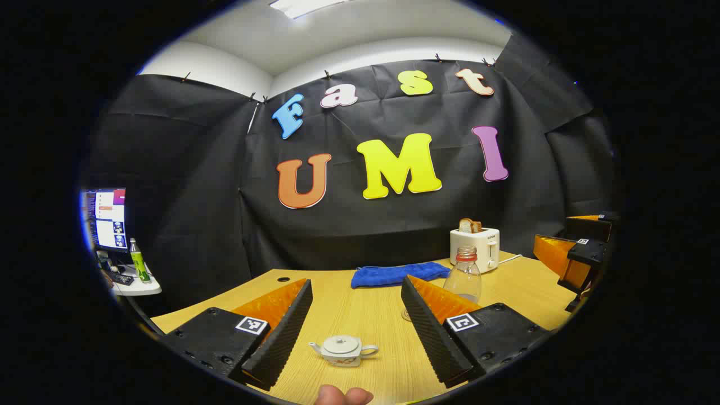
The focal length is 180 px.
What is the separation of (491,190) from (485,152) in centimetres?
19.9

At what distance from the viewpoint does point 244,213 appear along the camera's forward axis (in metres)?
0.84

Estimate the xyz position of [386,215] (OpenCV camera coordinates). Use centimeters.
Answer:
(11.4, 3.8, 71.7)

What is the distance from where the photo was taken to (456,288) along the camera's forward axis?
184 millimetres

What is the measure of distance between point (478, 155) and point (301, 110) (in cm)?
100.9

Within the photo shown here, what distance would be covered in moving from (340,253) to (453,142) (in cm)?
75.8

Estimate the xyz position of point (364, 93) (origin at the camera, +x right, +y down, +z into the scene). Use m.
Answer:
(0.033, -0.734, 0.832)

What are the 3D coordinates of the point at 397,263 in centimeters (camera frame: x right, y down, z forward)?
(16.4, 26.7, 70.2)

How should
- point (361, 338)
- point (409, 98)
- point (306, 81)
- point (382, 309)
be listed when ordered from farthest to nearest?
1. point (306, 81)
2. point (409, 98)
3. point (382, 309)
4. point (361, 338)

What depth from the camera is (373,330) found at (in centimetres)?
28.9

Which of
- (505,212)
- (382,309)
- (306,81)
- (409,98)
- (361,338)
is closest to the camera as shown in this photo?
(361,338)

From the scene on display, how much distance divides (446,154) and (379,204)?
38.6 cm

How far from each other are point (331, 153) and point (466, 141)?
2.116 feet

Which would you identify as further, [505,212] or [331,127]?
[331,127]

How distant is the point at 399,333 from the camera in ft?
0.86

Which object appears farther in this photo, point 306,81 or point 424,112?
point 306,81

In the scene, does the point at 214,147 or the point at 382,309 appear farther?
the point at 214,147

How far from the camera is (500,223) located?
60.6 cm

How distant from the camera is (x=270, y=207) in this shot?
2.726ft

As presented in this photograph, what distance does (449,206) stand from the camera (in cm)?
66.3

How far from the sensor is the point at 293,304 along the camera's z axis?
0.321ft

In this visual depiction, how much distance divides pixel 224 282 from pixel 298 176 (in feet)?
2.40

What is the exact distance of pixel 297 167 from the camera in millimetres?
857
